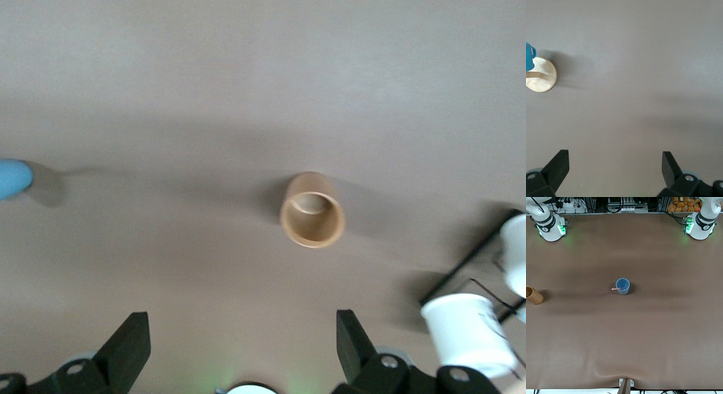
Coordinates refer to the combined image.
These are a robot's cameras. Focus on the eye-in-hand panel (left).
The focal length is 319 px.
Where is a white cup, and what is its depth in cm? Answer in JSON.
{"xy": [467, 333], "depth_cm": 42.3}
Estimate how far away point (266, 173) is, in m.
0.54
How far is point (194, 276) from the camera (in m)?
0.62
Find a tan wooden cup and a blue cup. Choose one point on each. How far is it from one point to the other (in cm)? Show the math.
Tan wooden cup: pixel (311, 210), depth ≈ 53.6 cm
Blue cup: pixel (13, 178), depth ≈ 55.0 cm
Gap across the image ≈ 52.1 cm
Depth gap = 55.0 − 53.6 = 1.4 cm
Distance = √(gap across the image² + depth gap²) = √(52.1² + 1.4²) = 52.1 cm
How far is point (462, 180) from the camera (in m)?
0.50
